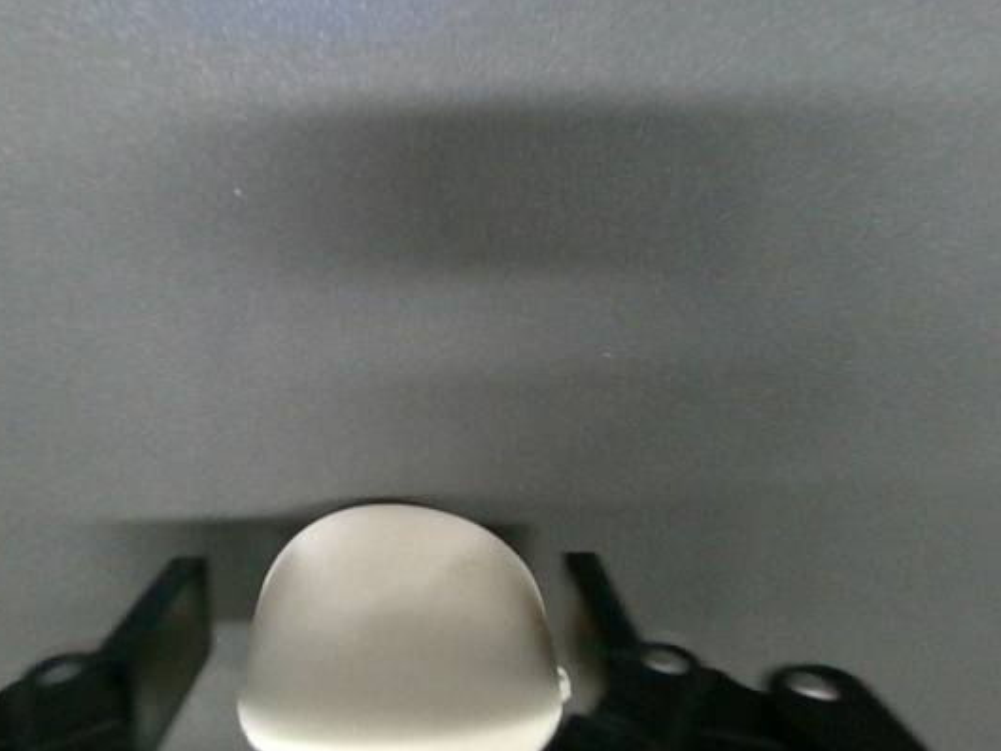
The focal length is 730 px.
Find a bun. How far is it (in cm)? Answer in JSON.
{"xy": [391, 657], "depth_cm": 13.1}
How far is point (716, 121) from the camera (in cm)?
12.8
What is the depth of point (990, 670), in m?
0.171
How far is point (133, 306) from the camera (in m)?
0.139
